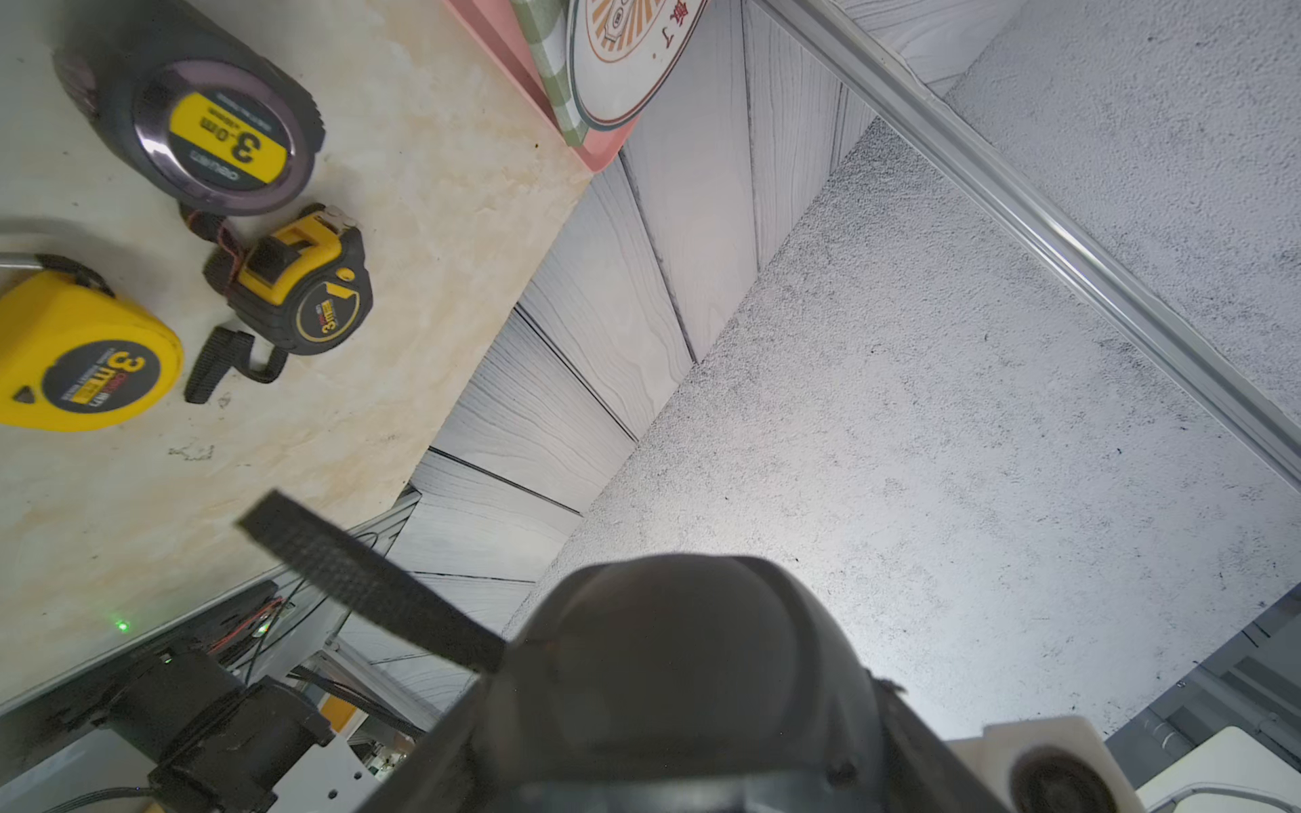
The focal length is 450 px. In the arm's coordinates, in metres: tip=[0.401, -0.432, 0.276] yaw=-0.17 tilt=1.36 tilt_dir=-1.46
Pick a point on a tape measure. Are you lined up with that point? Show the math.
Tape measure: at (196, 111)
Where the gripper would land if lowered straight down: left of the image
Gap right in the image: about 0.023 m
Gap up in the image: about -0.073 m
Image right, in the arm's axes = (cos(yaw), sin(yaw)) = (cos(-0.17), sin(-0.17)) = (0.986, -0.169)
Image up, in the arm's axes = (-sin(yaw), cos(yaw)) = (0.169, 0.986)
Move = gap right * image right + gap up * image up = 0.023 * (0.986, -0.169) + (-0.073) * (0.169, 0.986) = (0.010, -0.076) m
Goal = tip + move = (0.401, -0.432) + (0.010, -0.076) = (0.411, -0.508) m
Length of the move = sqrt(0.010^2 + (-0.076)^2) = 0.077 m
Lined up (within 0.02 m)? 0.077 >= 0.02, so no
